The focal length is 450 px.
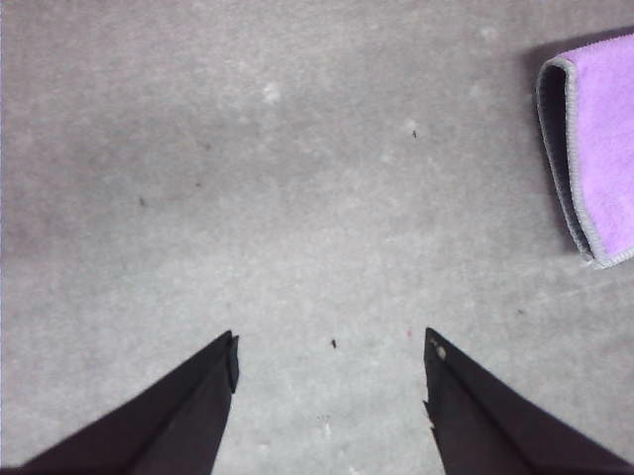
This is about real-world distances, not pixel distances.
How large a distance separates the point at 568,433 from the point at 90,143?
9.10 inches

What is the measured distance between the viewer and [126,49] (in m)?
0.225

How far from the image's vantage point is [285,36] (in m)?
0.237

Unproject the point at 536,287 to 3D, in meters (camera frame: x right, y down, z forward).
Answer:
(0.123, 0.030, 0.270)

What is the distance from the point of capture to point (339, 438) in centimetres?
25.4

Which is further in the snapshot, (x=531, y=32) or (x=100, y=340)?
(x=531, y=32)

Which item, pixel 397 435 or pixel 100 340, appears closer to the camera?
pixel 100 340

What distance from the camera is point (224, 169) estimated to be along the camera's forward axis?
236 millimetres

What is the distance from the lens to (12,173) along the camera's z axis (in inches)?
8.63

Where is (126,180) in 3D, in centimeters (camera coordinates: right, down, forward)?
(-10.3, -2.8, 22.8)

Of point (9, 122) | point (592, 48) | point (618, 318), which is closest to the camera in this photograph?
point (9, 122)

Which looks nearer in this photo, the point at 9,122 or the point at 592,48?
the point at 9,122

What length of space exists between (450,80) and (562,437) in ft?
0.711

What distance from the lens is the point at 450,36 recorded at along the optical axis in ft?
0.827

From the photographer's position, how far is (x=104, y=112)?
0.738ft

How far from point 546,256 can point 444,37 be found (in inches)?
5.54

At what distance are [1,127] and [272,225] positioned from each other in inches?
5.44

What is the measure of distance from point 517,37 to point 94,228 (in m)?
0.253

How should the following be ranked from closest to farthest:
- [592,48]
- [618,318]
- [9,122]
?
[9,122], [592,48], [618,318]

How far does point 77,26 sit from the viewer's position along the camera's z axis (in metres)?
0.220

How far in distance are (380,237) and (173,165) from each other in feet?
0.383

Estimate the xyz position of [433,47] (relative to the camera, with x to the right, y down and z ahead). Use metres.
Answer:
(0.057, -0.105, 0.251)

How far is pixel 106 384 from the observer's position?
0.232 meters
